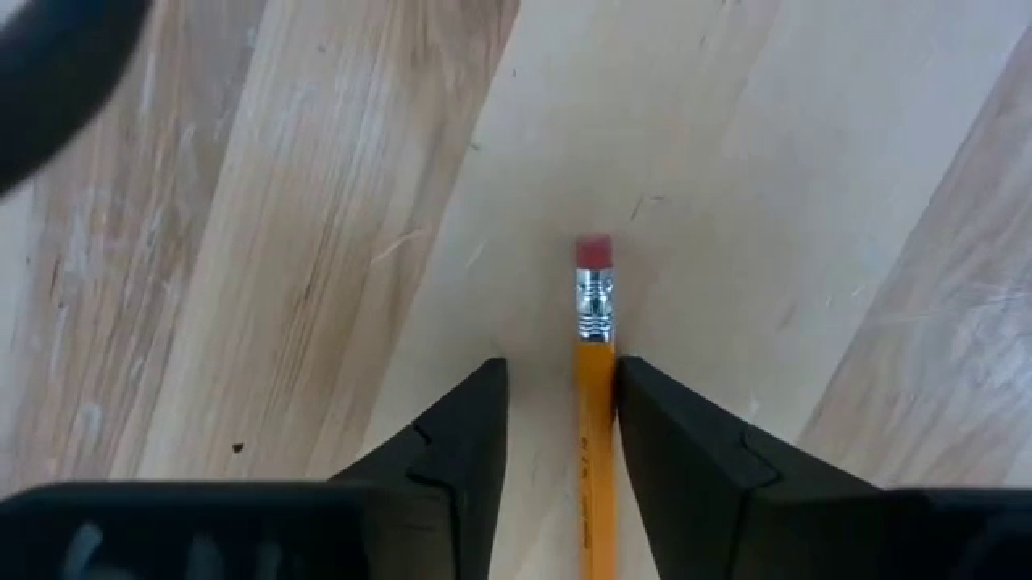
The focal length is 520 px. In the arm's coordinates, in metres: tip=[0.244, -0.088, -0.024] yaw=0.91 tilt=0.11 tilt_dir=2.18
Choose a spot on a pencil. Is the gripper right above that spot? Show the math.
Pencil: at (597, 345)
Going straight down, the gripper lands at: (567, 386)
Error right in the picture ≈ 0.004 m
Error up in the picture ≈ 0.011 m
Picture right, in the arm's axes = (cos(yaw), sin(yaw)) = (cos(0.91), sin(0.91)) = (0.614, 0.790)
Picture up, in the arm's axes = (-sin(yaw), cos(yaw)) = (-0.790, 0.614)
Move = error right * picture right + error up * picture up = 0.004 * (0.614, 0.790) + 0.011 * (-0.790, 0.614) = (-0.006, 0.010) m
Target = tip + move = (0.244, -0.088) + (-0.006, 0.010) = (0.238, -0.078) m
Distance to move = sqrt((-0.006)^2 + 0.010^2) = 0.012 m
Lined up (within 0.02 m)? 0.012 < 0.02, so yes
